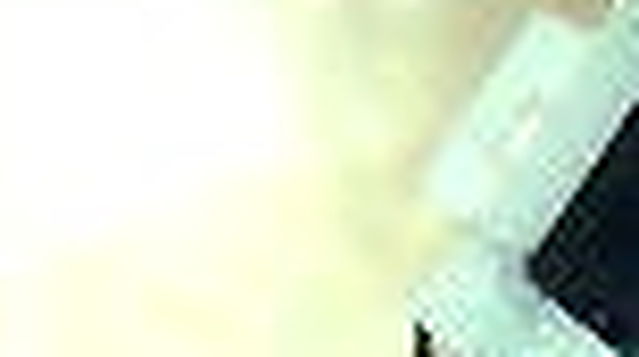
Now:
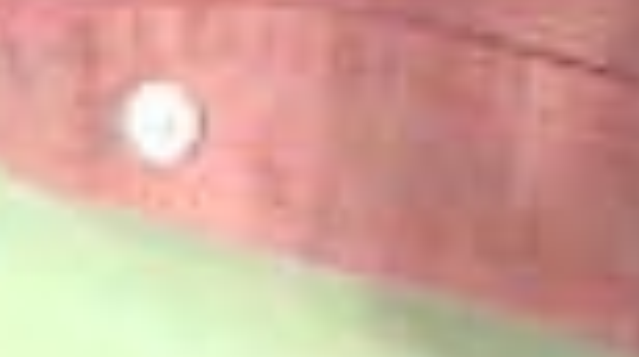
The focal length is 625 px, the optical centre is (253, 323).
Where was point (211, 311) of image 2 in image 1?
out of view
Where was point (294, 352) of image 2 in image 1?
out of view
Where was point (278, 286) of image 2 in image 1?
out of view
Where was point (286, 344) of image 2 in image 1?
out of view
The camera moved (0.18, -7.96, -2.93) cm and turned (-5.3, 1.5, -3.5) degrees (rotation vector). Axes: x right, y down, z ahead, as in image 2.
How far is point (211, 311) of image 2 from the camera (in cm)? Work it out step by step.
In image 1: out of view, so can't triangulate
Estimated depth: about 13.2 cm
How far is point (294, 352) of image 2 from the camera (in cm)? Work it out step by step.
In image 1: out of view, so can't triangulate
Estimated depth: about 13.0 cm
